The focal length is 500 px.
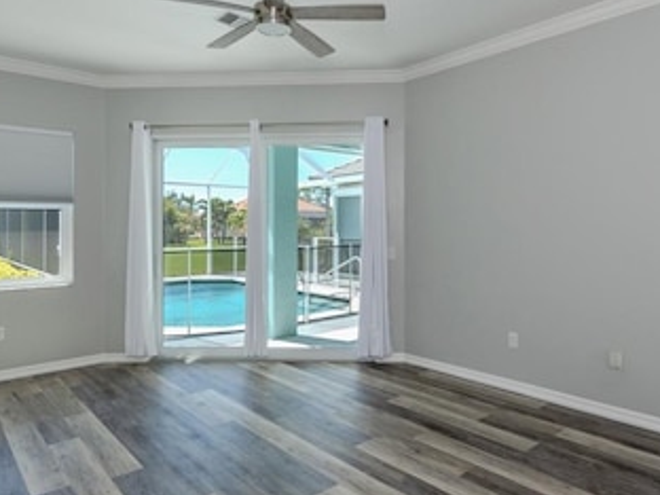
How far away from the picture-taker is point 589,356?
355 centimetres

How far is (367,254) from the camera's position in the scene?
4703 millimetres

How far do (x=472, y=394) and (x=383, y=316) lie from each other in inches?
42.7

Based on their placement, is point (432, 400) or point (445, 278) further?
point (445, 278)

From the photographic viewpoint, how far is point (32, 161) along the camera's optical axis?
429cm

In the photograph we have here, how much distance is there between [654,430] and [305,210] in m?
3.35

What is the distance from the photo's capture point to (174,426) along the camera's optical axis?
3.24m

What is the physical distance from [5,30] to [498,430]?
14.4 ft

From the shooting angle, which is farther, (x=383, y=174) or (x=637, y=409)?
(x=383, y=174)

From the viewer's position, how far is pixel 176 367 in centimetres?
452

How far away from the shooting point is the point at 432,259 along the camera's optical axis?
14.8 ft

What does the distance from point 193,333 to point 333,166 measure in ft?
7.34

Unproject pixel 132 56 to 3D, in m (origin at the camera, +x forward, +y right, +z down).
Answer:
(4.09, -1.66, -1.60)

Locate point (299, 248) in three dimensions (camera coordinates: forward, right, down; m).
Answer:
(5.20, -0.33, 0.00)

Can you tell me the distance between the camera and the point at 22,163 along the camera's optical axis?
4.24m

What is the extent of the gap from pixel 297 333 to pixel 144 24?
3.25 m

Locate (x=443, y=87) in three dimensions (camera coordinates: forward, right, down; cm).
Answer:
(435, 97, -139)

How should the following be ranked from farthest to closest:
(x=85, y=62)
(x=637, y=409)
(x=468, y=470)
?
1. (x=85, y=62)
2. (x=637, y=409)
3. (x=468, y=470)

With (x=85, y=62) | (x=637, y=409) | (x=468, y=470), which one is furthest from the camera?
(x=85, y=62)

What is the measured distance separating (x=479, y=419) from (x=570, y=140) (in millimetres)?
2046

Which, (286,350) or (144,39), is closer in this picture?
(144,39)

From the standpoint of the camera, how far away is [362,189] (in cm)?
470

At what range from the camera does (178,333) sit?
510 centimetres
